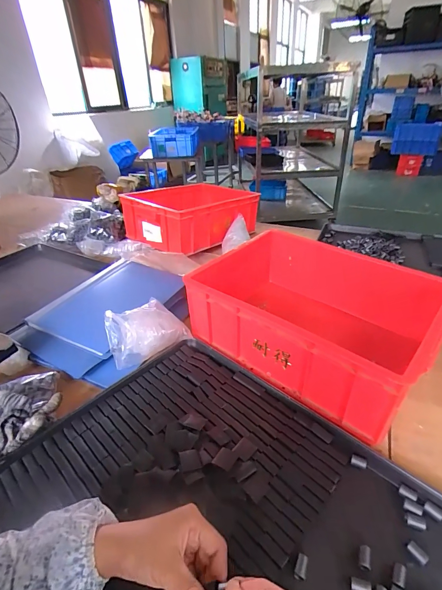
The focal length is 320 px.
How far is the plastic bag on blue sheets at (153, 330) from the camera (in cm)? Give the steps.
Edge pixels: (109, 348), (188, 328)
True size ≈ 16.4 cm
Apparent size = √((188 − 109)² + (348 − 328)²) = 81 px
Depth = focal length × true size ÷ apparent size = 320 × 16.4 ÷ 81 = 64.8 cm
